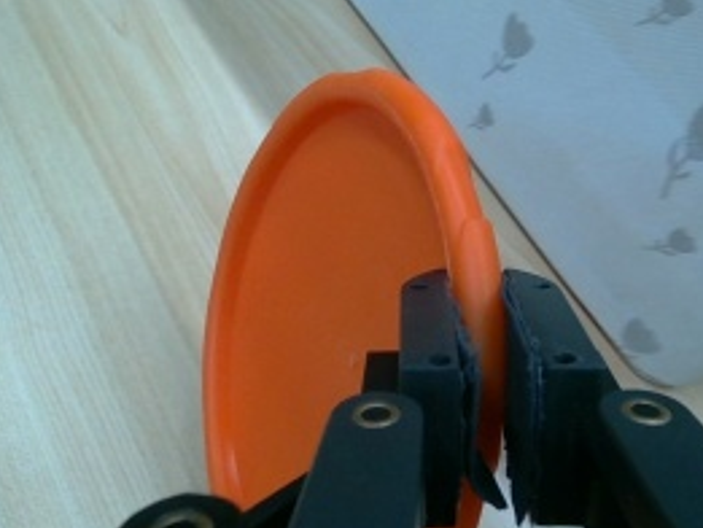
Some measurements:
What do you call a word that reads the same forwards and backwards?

A palindrome

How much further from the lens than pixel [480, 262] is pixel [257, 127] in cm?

21.2 centimetres.

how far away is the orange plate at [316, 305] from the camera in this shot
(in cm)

19.6 centimetres.

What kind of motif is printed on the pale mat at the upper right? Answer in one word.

Flowers

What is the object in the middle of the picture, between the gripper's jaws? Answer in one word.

Plate

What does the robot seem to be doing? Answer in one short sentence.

The gripper is holding an orange plate by its rim.

